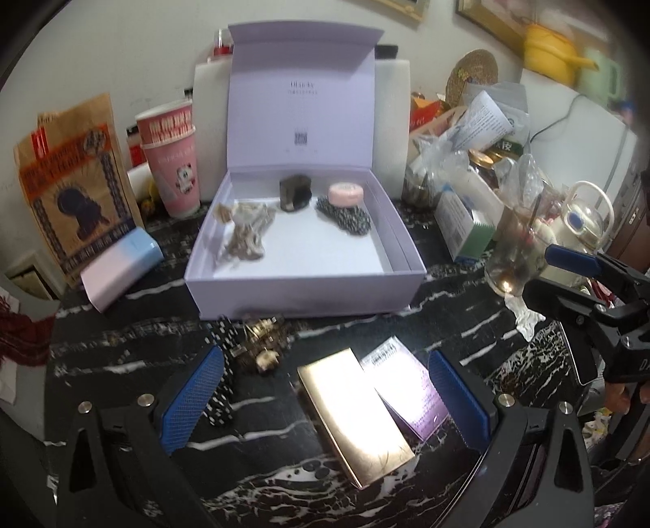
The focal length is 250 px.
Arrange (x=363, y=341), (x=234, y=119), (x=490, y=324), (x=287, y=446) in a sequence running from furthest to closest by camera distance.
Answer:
(x=234, y=119)
(x=490, y=324)
(x=363, y=341)
(x=287, y=446)

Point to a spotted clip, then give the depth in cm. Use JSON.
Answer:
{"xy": [219, 409], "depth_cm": 16.3}

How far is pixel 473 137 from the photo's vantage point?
0.385 meters

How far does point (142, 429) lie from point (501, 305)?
371 mm

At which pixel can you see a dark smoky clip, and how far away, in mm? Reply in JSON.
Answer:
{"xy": [295, 193], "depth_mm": 340}

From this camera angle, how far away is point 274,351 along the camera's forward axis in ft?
0.665

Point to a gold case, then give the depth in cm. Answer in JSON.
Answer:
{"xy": [352, 414], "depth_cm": 15.2}

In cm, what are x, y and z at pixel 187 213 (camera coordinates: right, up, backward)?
(-21.7, 9.8, -34.6)

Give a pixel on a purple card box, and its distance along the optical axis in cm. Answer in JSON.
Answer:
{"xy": [410, 390], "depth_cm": 18.5}

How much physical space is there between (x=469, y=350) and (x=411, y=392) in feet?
0.322

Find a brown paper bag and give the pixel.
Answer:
(73, 179)

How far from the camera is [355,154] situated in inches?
13.82

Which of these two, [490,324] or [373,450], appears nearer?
[373,450]

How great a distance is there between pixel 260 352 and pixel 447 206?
1.099 feet

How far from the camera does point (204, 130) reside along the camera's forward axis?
0.306 metres

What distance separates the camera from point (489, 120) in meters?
0.339

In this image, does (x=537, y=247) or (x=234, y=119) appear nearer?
(x=537, y=247)

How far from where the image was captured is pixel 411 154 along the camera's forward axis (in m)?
0.368

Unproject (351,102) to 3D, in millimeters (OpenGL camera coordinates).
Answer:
(42, 262, -312)

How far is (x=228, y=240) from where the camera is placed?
31.0 cm

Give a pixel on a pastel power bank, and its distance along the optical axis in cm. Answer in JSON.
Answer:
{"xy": [122, 268], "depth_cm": 22.8}

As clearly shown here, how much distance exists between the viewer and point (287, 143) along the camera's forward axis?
13.06 inches

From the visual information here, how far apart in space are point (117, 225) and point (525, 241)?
57.8 centimetres
